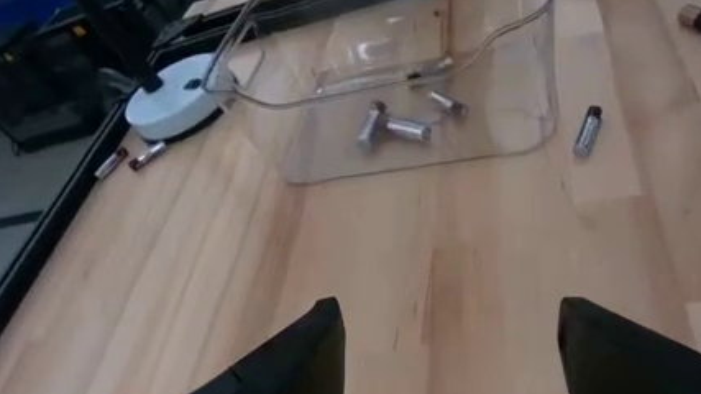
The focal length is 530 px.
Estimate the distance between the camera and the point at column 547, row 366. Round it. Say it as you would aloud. twenty-seven centimetres
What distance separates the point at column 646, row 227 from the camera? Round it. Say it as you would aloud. thirty centimetres
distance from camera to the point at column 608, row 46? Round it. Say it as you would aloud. forty-two centimetres
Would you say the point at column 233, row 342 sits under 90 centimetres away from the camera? yes
